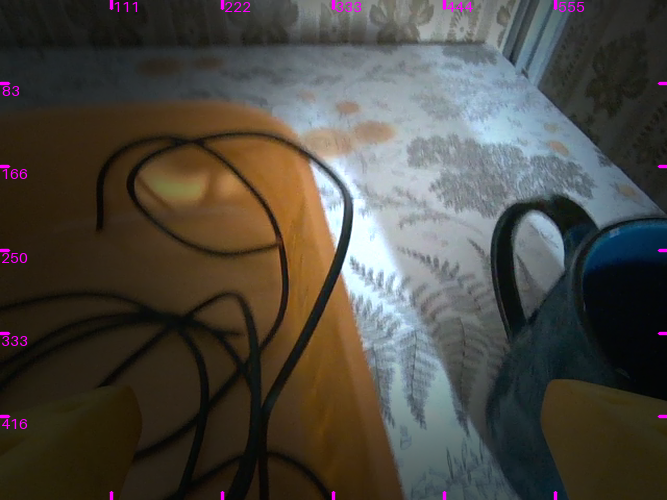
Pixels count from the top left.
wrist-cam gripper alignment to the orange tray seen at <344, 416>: Right 1 millimeter; down 19 millimeters.
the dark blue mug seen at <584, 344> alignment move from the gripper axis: Right 60 millimeters; up 9 millimeters.
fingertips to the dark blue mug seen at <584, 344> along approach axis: 10 millimeters.
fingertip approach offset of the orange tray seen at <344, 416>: 15 millimeters.
